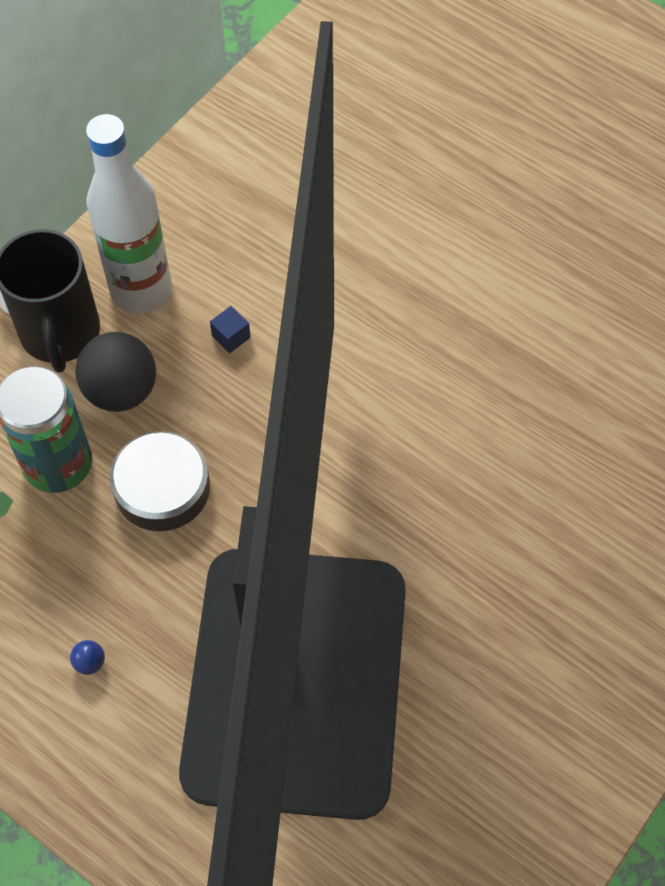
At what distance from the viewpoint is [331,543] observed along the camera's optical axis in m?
1.213

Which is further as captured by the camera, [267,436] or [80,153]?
[80,153]

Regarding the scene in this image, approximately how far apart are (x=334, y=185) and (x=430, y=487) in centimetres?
34.5

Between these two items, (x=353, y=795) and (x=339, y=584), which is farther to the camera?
(x=339, y=584)

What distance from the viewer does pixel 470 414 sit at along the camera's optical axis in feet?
4.172

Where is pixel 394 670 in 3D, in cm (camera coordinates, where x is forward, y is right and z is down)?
(115.0, 5.1, 18.8)

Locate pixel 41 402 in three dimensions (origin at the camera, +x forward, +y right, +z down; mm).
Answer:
(1136, -238, -33)

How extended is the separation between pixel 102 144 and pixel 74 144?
0.841m

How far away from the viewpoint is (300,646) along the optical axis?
1160 millimetres

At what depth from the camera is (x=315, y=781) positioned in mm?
1108

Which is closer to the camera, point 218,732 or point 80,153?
point 218,732

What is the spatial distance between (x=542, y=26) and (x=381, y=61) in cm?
18.0

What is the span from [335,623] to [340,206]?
0.440 meters

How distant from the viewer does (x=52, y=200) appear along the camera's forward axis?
196.2cm

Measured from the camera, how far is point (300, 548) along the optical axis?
3.299 feet

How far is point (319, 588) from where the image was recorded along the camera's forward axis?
1.183 m

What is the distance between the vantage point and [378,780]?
3.635 feet
